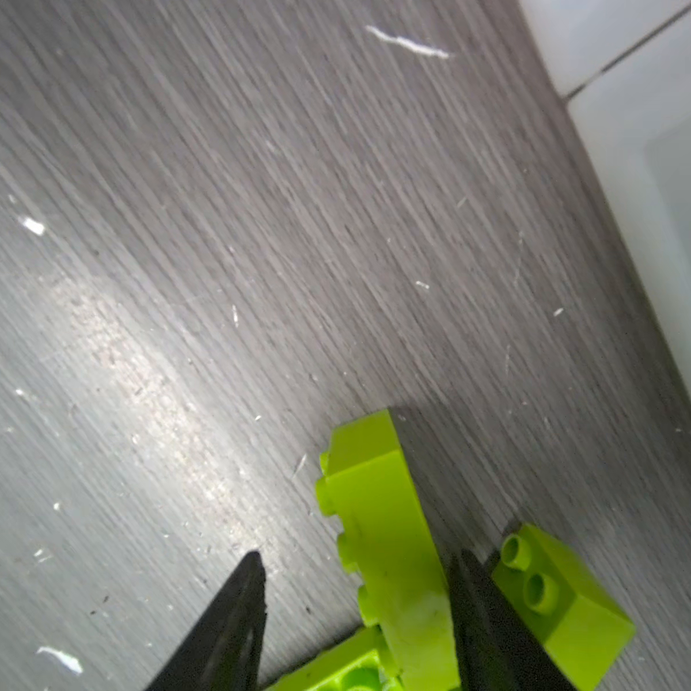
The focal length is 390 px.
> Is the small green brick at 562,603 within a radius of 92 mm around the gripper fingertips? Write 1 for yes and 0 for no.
1
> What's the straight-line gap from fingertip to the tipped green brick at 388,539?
0.4 in.
